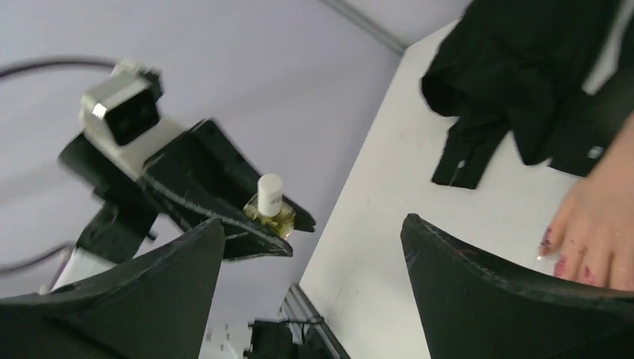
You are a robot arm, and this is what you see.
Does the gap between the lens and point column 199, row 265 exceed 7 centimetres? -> Yes
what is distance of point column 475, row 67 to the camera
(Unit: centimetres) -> 48.8 centimetres or so.
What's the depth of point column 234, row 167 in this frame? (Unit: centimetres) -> Approximately 26.2 centimetres.
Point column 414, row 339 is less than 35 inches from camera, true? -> Yes
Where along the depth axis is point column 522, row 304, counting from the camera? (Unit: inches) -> The depth is 2.5 inches.
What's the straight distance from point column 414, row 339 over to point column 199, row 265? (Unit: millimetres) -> Close to 389 millimetres.
